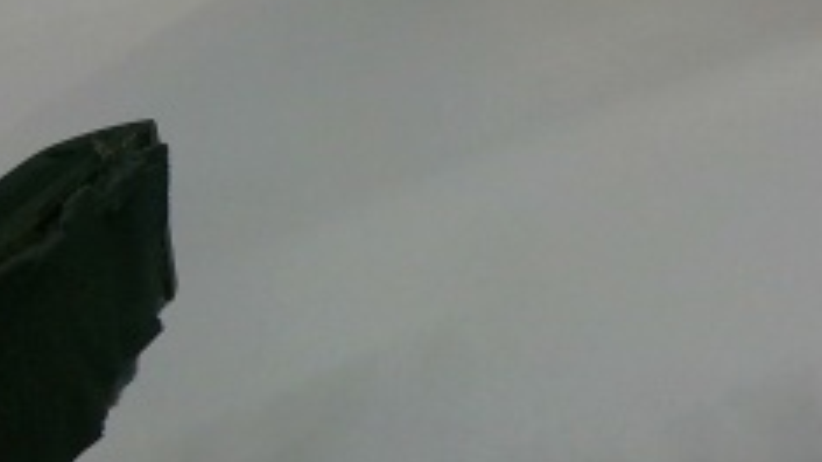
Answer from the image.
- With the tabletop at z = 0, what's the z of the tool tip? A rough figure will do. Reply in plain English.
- The tips are 8 centimeters up.
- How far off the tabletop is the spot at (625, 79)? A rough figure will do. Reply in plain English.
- Its height is 0 centimeters.
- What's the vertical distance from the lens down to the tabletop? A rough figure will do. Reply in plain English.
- The camera is at 15 centimeters.
